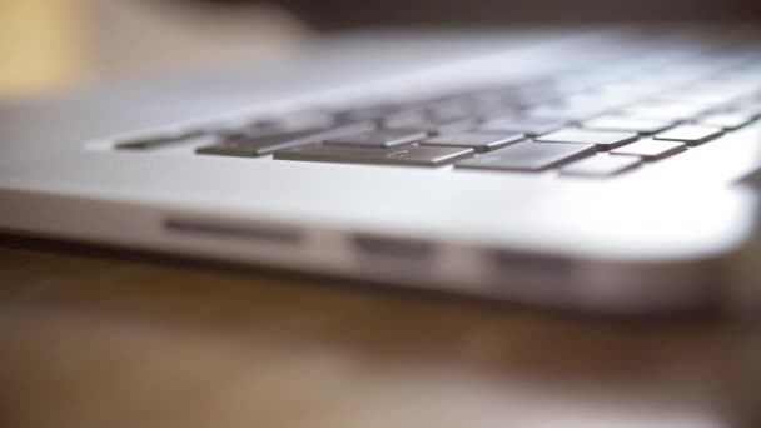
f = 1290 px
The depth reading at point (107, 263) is 0.237 metres.
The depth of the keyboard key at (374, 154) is 0.244 metres.
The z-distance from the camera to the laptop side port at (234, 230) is 0.212 metres.
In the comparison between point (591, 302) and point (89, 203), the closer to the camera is point (591, 302).
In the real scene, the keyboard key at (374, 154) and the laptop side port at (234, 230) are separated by 0.041 metres, point to point.
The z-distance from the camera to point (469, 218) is 0.196 metres.
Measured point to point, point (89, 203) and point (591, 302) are 0.092 metres apart.
